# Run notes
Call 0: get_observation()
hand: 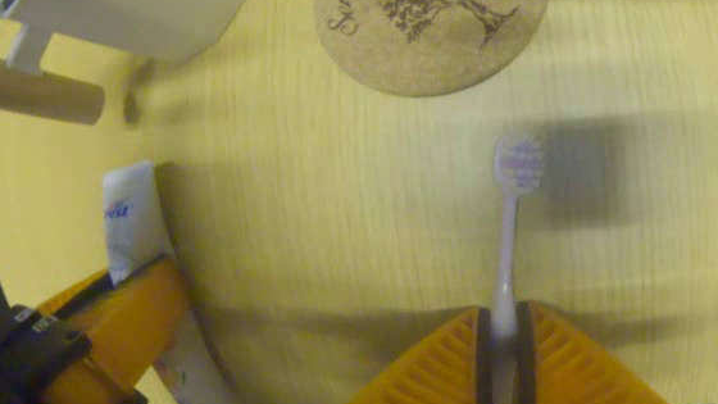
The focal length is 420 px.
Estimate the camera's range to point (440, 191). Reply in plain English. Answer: Roughly 14.3 cm from the viewpoint.
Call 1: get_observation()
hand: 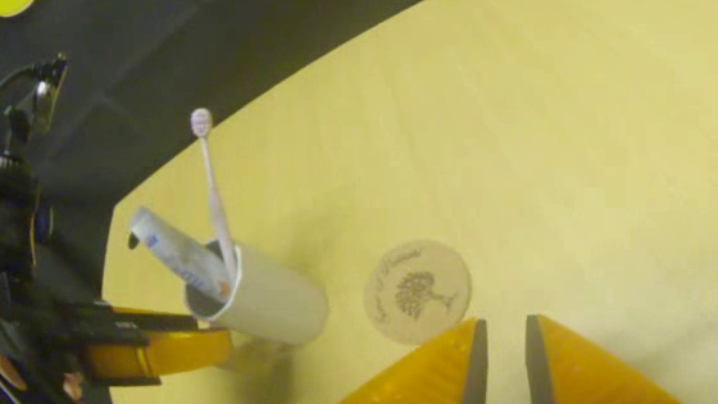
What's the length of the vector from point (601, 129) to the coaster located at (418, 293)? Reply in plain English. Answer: approx 21.3 cm
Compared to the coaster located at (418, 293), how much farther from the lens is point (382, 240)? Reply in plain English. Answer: About 5.0 cm further away.
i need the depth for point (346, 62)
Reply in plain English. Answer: Point (346, 62) sits about 57.8 cm away.
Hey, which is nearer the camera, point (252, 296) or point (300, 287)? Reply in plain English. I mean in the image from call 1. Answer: Going with point (252, 296).
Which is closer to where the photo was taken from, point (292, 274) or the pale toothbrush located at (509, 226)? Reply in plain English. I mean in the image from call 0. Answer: The pale toothbrush located at (509, 226) is closer to the camera.
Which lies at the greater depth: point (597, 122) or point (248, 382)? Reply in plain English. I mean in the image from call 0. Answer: Point (248, 382) is further away.
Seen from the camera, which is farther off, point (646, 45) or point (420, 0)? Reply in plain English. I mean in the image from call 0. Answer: Point (420, 0), it's more distant.
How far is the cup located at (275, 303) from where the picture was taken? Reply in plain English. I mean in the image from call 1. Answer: Roughly 30.7 cm.
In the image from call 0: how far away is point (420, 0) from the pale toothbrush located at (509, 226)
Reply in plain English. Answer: About 9.9 cm.
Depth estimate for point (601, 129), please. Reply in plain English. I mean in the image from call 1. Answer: I'd estimate 28.8 cm.
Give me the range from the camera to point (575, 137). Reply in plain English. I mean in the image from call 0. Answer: Approximately 12.2 cm.
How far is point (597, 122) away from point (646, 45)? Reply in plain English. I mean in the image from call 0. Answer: ~3.9 cm
